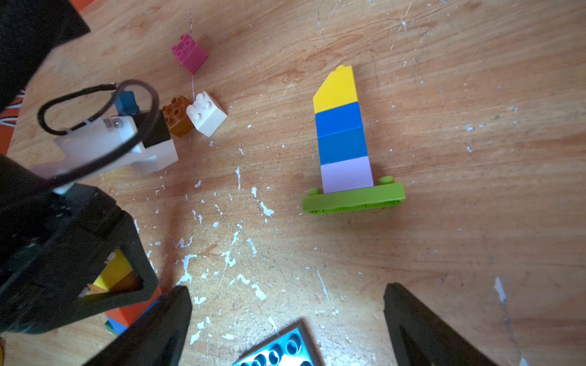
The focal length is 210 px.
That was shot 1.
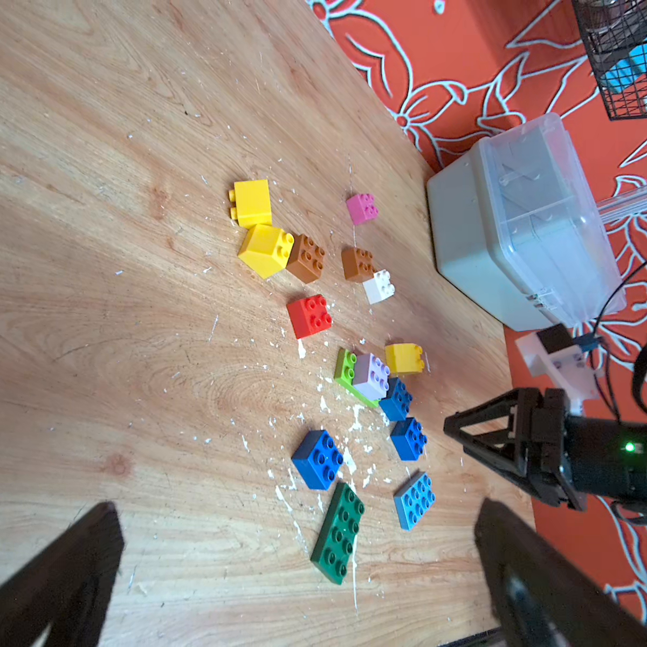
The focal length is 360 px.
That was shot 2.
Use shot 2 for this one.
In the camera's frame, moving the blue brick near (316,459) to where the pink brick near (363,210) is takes 68 mm right, 229 mm up and 163 mm forward.
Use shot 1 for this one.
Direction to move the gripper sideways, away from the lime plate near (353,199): left.
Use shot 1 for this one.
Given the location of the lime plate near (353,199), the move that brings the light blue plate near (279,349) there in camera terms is 48 mm right, 103 mm up and 18 mm back.
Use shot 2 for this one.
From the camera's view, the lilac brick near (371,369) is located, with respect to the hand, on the right.
